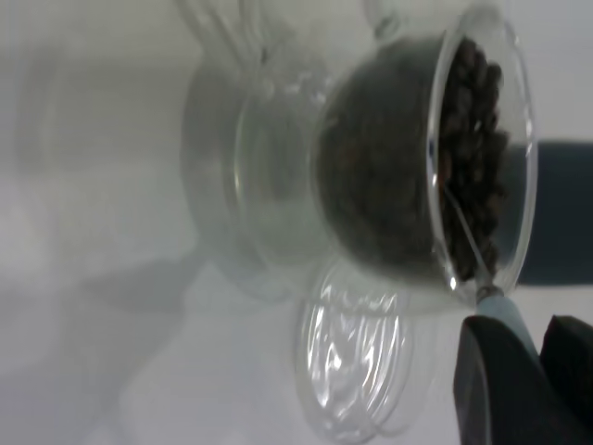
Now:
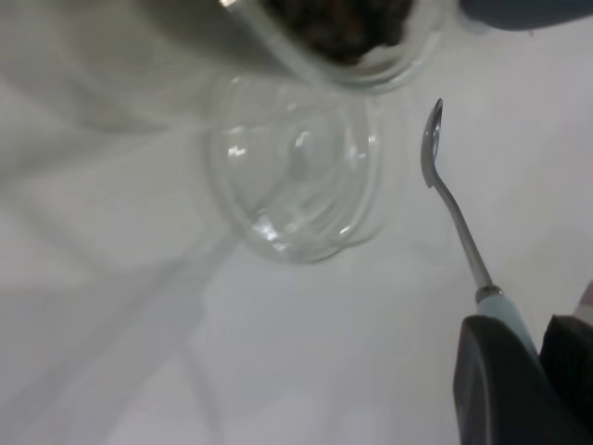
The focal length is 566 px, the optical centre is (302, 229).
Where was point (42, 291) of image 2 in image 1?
[160, 414]
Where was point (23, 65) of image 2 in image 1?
[201, 234]
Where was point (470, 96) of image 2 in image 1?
hidden
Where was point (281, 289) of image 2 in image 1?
out of view
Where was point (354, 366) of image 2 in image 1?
out of view
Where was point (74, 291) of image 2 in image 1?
[179, 420]
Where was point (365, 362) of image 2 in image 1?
out of view
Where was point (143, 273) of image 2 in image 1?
[226, 417]
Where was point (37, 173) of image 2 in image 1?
[186, 315]
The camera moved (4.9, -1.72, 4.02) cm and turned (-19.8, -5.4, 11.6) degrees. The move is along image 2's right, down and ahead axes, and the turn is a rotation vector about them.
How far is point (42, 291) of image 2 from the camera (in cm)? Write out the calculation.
Match in image 1: (160, 414)
Lens distortion: small
With the camera's turn undone = (160, 414) rotated by (19.8, 5.4, -11.6) degrees = (240, 230)
Disparity in x = 240 - 42 = 198 px
Pixels from centre = 240 - 302 = -62 px
Depth = (focal length · move right - pixels from centre · move ahead) / disparity = (566 · 4.9 - (-62) · 4.02) / 198 = (2773.4 - (-249.24)) / 198 = 3022.64 / 198 = 15.3 cm
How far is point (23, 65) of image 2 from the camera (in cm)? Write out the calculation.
Match in image 1: (201, 234)
Lens distortion: small
With the camera's turn undone = (201, 234) rotated by (19.8, 5.4, -11.6) degrees = (234, 50)
Disparity in x = 234 - 23 = 211 px
Pixels from centre = 234 - 302 = -68 px
Depth = (focal length · move right - pixels from centre · move ahead) / disparity = (566 · 4.9 - (-68) · 4.02) / 211 = (2773.4 - (-273.36)) / 211 = 3046.76 / 211 = 14.4 cm
